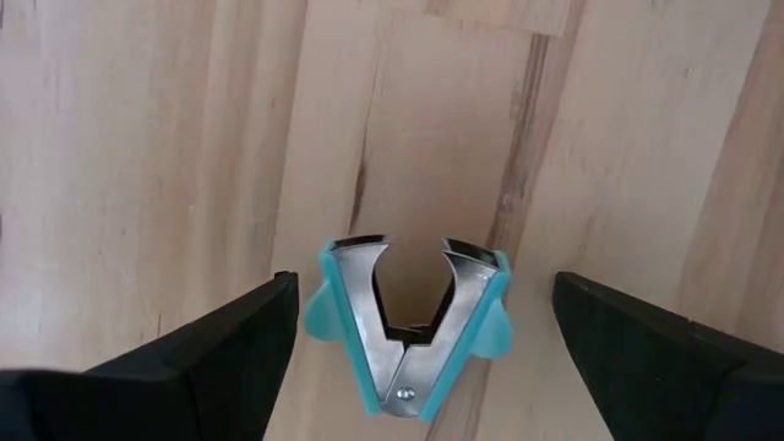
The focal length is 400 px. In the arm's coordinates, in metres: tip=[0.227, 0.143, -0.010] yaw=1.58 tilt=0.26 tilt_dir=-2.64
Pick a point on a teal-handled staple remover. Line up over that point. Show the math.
Teal-handled staple remover: at (407, 359)
Spot straight below the gripper: (432, 293)
Error right in the image ≈ -0.006 m
Error up in the image ≈ -0.016 m
Image right, in the arm's axes = (cos(yaw), sin(yaw)) = (cos(1.58), sin(1.58)) = (-0.009, 1.000)
Image up, in the arm's axes = (-sin(yaw), cos(yaw)) = (-1.000, -0.009)
Move = error right * image right + error up * image up = -0.006 * (-0.009, 1.000) + (-0.016) * (-1.000, -0.009) = (0.016, -0.006) m
Goal = tip + move = (0.227, 0.143) + (0.016, -0.006) = (0.243, 0.137) m
Length of the move = sqrt(0.016^2 + (-0.006)^2) = 0.017 m
Lined up to begin with (within 0.02 m)? 0.017 < 0.02, so yes
